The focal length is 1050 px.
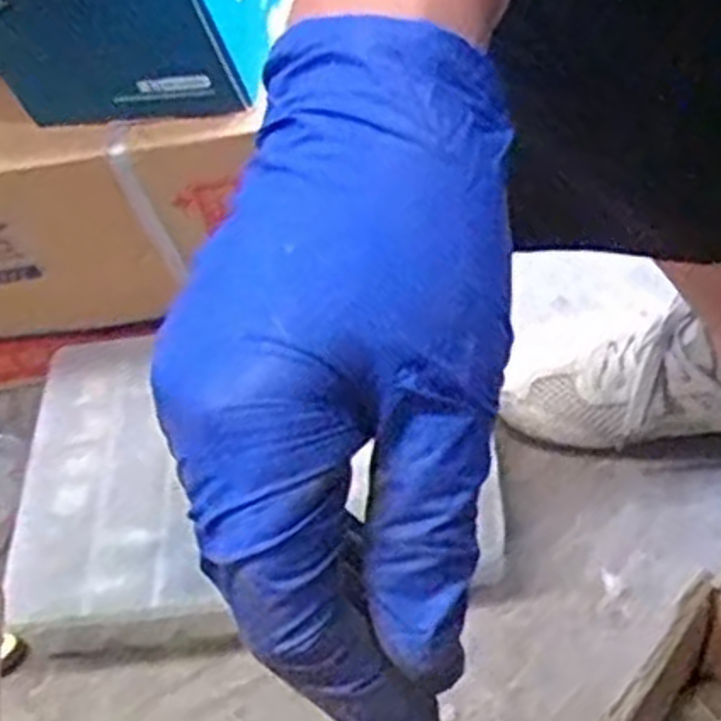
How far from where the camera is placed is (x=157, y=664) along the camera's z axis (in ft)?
2.168

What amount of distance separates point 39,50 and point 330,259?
1.425 ft

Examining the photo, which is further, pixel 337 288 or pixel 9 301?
pixel 9 301

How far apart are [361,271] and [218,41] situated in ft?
1.394

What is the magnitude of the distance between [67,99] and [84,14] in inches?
3.03

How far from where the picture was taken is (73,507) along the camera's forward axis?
68.0 centimetres

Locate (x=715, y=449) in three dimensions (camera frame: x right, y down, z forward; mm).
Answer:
(231, 58, 665)

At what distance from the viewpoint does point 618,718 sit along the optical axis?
1.368 feet

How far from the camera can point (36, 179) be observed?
2.089ft

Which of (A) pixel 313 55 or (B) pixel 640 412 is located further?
(B) pixel 640 412

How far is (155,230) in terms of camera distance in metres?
0.673

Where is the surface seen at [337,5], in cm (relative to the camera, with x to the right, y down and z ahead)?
(-0.5, -8.0, 23.3)

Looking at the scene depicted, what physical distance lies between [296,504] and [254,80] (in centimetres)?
45.4

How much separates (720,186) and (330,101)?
11.22 inches

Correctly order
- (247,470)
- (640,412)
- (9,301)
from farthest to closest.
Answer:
1. (9,301)
2. (640,412)
3. (247,470)

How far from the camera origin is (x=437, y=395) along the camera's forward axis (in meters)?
0.209

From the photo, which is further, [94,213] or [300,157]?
[94,213]

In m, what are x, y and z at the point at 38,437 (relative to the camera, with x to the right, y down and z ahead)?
(-0.206, 0.048, 0.704)

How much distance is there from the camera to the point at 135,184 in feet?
2.095

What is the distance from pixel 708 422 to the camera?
63.3cm

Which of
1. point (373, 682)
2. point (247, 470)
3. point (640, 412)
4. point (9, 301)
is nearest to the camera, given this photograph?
point (247, 470)

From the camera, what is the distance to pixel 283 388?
0.667 feet

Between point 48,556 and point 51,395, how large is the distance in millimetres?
115
